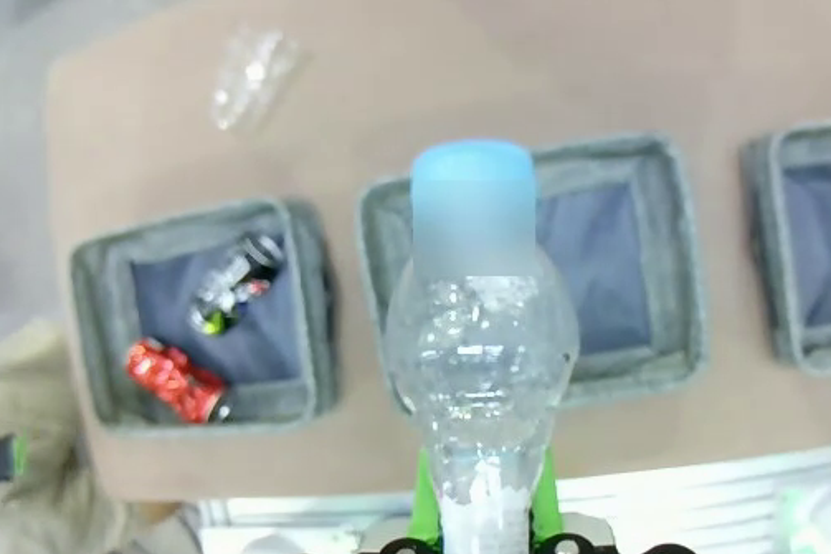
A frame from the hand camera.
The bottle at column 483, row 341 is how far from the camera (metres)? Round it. 0.11
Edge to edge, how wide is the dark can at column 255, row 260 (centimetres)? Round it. 5
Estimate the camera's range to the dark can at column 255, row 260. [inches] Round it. 23
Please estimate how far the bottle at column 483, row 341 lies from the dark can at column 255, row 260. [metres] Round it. 0.51
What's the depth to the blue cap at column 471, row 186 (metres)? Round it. 0.12
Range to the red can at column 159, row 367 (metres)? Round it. 0.61
